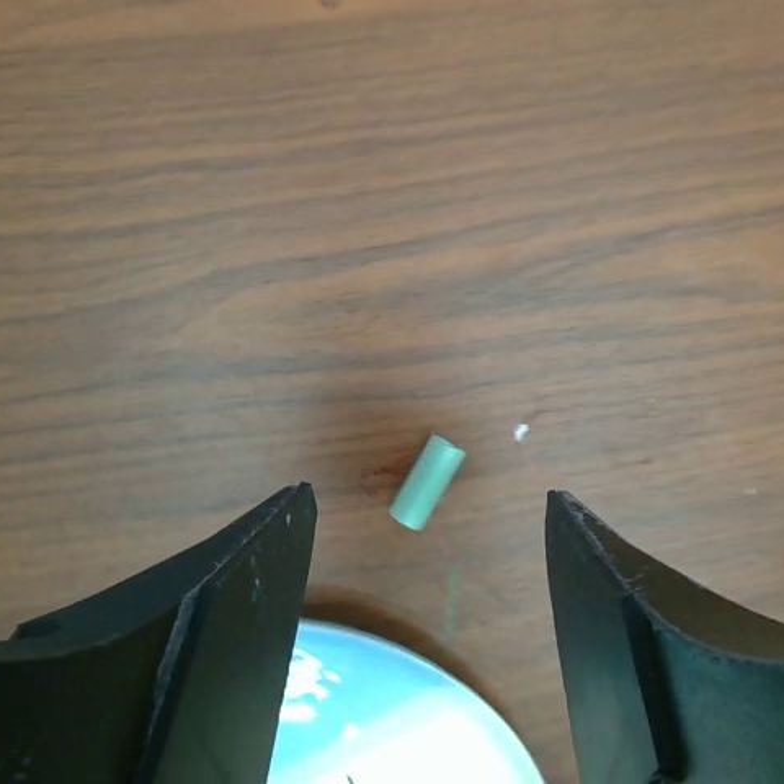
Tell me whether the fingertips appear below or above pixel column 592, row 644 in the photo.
Above.
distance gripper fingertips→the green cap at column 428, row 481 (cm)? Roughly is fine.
6 cm.
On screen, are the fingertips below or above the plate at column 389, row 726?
Above.
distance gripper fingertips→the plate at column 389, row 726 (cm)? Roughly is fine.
11 cm.
